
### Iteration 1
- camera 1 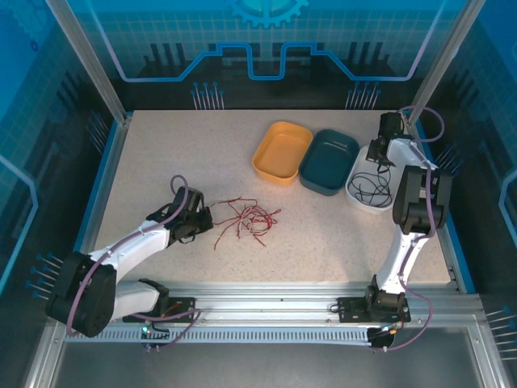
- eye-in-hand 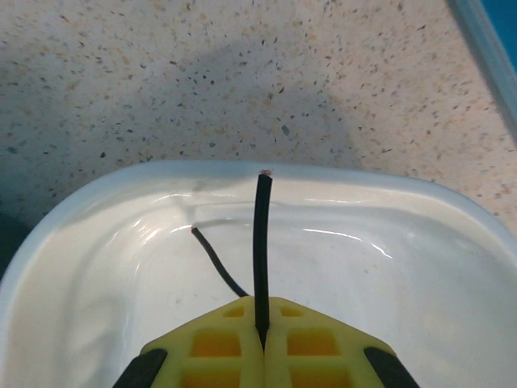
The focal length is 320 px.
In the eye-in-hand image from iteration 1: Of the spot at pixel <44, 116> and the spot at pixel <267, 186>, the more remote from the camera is the spot at pixel <44, 116>.

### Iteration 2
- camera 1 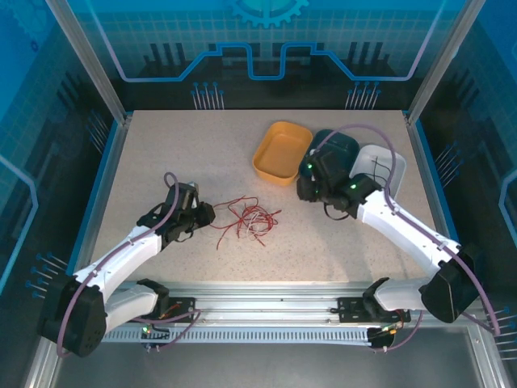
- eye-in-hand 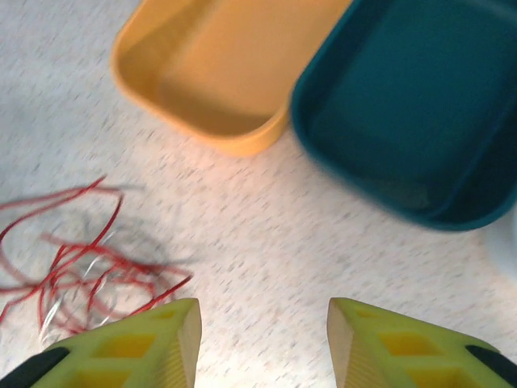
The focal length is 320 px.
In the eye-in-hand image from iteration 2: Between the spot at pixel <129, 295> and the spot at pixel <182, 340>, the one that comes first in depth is the spot at pixel <182, 340>.
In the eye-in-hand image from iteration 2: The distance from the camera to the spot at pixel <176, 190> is 11.8 in.
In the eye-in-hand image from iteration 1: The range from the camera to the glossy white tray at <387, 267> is 6.0 in.
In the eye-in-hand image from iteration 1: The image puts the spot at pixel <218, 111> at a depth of 6.4 in.
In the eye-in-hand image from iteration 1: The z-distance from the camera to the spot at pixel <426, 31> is 6.7 in.
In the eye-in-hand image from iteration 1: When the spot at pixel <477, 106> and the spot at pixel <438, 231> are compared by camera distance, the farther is the spot at pixel <477, 106>.
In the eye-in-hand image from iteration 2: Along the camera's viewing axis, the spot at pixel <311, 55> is 12.0 in out.
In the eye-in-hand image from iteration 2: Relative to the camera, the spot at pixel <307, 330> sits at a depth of 10.1 in.
